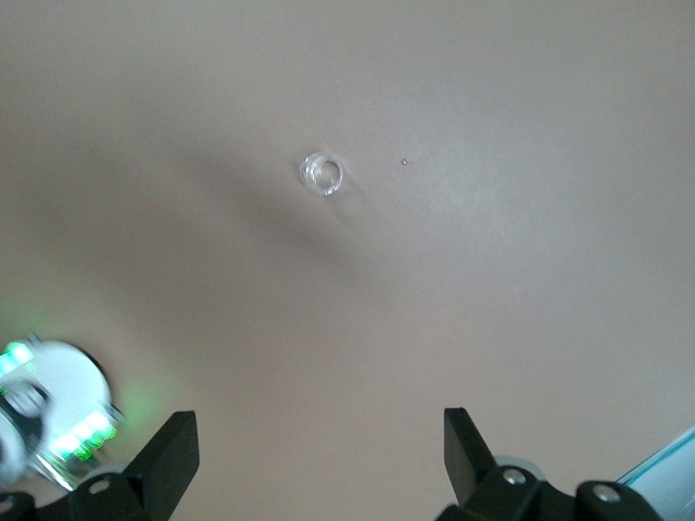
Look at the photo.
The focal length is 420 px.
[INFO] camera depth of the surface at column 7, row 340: 66 centimeters
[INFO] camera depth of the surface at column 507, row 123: 53 centimeters
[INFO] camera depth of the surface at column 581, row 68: 52 centimeters
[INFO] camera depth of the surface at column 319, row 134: 56 centimeters
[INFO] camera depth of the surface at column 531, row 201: 55 centimeters
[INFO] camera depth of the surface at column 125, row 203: 60 centimeters
